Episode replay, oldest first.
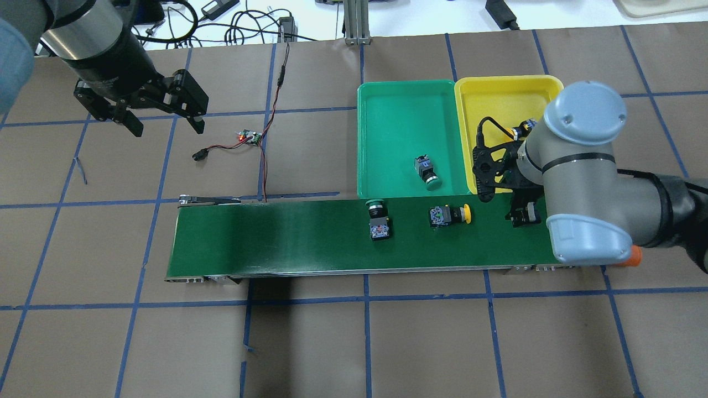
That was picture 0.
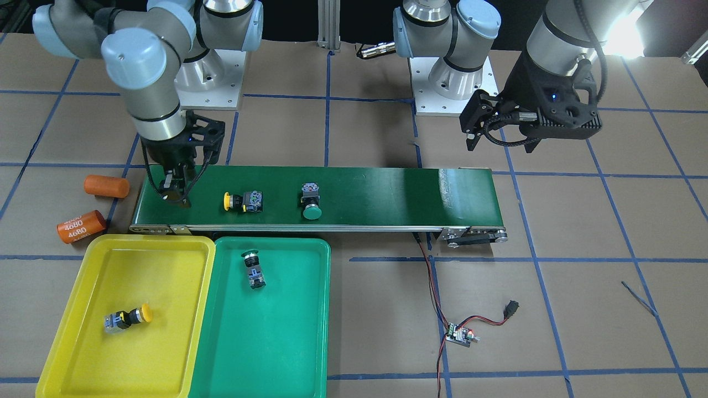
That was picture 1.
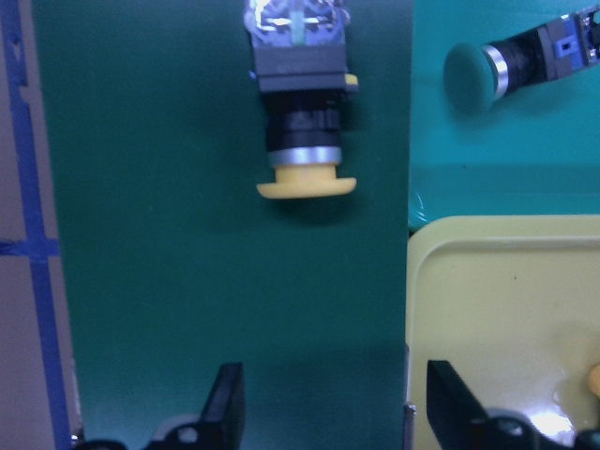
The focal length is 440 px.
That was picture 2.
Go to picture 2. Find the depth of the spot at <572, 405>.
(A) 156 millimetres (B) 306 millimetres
(B)
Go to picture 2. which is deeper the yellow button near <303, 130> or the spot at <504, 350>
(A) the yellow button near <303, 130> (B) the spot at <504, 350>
(B)
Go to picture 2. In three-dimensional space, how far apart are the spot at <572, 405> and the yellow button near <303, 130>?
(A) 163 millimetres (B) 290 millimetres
(B)
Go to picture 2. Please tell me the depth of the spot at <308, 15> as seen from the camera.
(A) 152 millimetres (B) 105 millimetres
(A)
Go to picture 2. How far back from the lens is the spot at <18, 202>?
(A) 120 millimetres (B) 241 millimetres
(B)
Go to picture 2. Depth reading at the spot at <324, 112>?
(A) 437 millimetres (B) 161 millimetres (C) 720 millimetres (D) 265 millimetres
(B)
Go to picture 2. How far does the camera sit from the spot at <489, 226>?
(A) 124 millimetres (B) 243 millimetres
(B)
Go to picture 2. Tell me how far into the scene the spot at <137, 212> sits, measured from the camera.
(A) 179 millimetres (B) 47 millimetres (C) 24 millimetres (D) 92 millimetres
(A)
